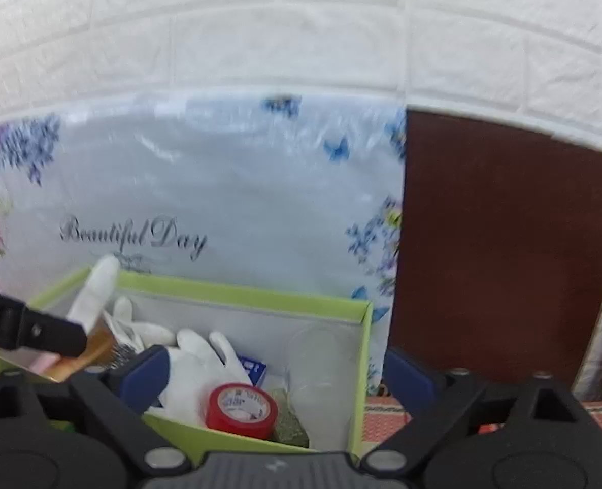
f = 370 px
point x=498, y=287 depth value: 0.281m.
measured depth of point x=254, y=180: 0.293m.
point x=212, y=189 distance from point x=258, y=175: 0.041m.
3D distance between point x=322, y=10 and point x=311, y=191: 0.152m.
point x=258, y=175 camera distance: 0.291m.
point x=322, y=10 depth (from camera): 0.265m.
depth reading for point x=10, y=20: 0.305m.
